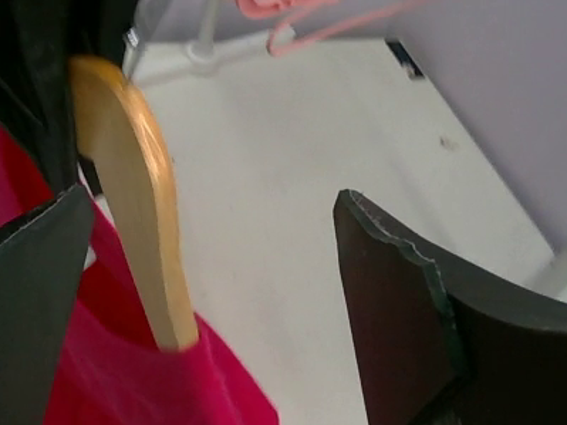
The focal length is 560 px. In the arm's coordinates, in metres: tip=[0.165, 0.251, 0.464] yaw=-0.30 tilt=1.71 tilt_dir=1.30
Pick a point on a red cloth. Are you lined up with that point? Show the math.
Red cloth: pixel (137, 401)
Where the gripper would land if lowered straight down: (168, 370)
Gap right in the image ≈ -0.009 m
Gap up in the image ≈ 0.003 m
Image right, in the arm's axes = (cos(yaw), sin(yaw)) = (cos(-0.30), sin(-0.30)) = (0.955, -0.296)
Image up, in the arm's axes = (-sin(yaw), cos(yaw)) = (0.296, 0.955)
Move = gap right · image right + gap up · image up = -0.009 · (0.955, -0.296) + 0.003 · (0.296, 0.955) = (-0.008, 0.006) m
Goal = tip + move = (0.165, 0.251) + (-0.008, 0.006) = (0.157, 0.257) m
Length of the move = √((-0.008)² + 0.006²) = 0.010 m
Lined up (within 0.02 m)? 0.010 < 0.02, so yes
